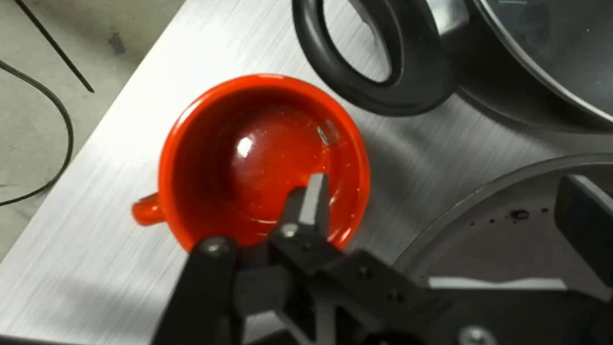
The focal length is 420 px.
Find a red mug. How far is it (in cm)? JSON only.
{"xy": [265, 133], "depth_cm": 25.5}
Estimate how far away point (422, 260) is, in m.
0.266
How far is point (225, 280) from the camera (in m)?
0.095
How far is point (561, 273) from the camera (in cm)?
29.1
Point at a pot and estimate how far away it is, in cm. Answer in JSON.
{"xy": [597, 6], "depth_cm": 29.6}
